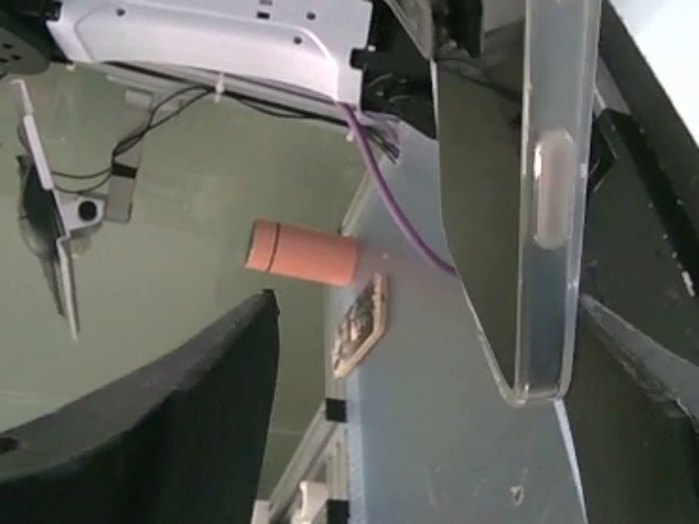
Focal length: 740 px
From the camera, how far is point (x=327, y=216) in meters?
1.079 m.
From the camera, how far is point (x=286, y=70) in meters?
0.472 m.
From the camera, how far is point (x=508, y=374) in meters?
0.130 m.
From the camera, how far is point (x=156, y=292) in meters?
1.145 m.
From the camera, how far is point (x=374, y=38) in meters?
0.460 m.
From the camera, how far is point (x=374, y=250) in meters?
0.893 m.
I'd like the distance from the camera to point (x=284, y=205). (in meters)
1.056 m.
